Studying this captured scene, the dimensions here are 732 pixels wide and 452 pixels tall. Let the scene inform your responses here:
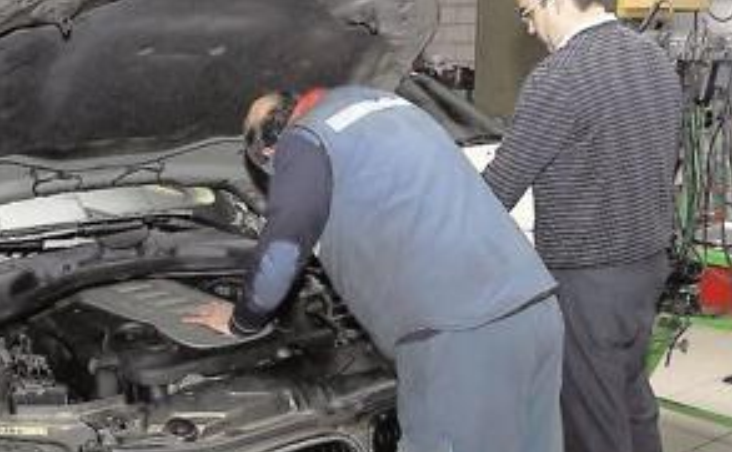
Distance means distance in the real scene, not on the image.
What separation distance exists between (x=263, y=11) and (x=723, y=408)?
2547mm

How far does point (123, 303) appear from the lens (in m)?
2.56

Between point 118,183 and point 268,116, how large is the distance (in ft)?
2.91

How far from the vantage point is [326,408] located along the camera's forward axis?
2122mm

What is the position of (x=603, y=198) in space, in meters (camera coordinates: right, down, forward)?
(0.51, -0.06, 2.49)

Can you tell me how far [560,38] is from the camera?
2.58 meters

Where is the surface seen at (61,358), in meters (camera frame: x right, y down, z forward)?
(-0.68, 0.30, 2.43)

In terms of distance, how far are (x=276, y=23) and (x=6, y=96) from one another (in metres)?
0.66

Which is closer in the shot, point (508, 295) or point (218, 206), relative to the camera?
point (508, 295)

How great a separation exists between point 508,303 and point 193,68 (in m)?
1.13

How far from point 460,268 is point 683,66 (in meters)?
1.95

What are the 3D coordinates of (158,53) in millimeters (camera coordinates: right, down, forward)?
(-498, -413, 2665)

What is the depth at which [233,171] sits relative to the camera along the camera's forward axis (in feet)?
10.7

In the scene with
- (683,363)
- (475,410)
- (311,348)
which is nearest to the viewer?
(475,410)

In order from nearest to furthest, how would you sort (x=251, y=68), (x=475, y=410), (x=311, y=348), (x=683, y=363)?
(x=475, y=410) → (x=311, y=348) → (x=251, y=68) → (x=683, y=363)

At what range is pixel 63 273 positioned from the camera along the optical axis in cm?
274

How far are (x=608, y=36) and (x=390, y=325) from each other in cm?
87

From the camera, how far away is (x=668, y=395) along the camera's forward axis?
14.5 ft

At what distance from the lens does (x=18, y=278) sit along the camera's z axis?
270 centimetres

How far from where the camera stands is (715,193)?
3.55 m

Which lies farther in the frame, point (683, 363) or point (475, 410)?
point (683, 363)

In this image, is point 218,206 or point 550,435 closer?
point 550,435

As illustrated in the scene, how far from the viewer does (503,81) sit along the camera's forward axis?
818 centimetres
